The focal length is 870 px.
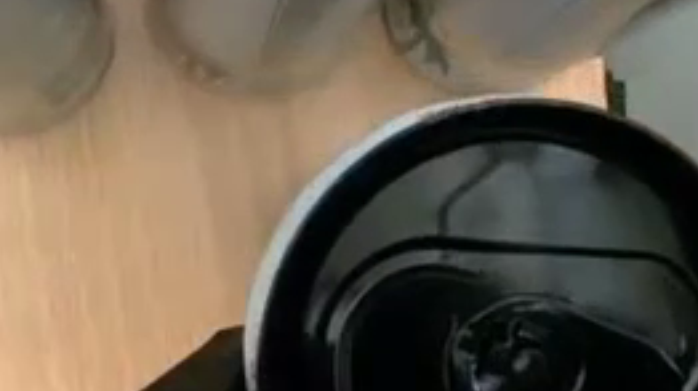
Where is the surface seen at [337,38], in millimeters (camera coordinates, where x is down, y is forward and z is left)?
(-34, 191, 2)

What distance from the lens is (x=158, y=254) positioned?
228 millimetres

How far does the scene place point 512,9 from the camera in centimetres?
18.3

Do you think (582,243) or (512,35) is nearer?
(582,243)

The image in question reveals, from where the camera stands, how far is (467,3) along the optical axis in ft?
0.643

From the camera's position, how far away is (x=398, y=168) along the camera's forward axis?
3.70 inches

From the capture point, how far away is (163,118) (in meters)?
0.232

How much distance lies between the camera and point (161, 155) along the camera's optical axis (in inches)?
9.08

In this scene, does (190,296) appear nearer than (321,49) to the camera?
No

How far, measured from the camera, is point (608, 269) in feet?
0.305

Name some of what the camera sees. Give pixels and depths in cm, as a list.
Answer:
- black-topped silver can (515, 365): 9.1 cm

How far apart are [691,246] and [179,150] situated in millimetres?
163

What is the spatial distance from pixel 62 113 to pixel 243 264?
5.9 centimetres

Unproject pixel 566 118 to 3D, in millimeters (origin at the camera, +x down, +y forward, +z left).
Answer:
(-8, 92, -24)

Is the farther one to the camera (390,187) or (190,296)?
(190,296)

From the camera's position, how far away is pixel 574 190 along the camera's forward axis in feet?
0.307

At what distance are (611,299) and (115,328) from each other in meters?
0.160

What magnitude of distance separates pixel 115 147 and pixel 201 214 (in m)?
0.028
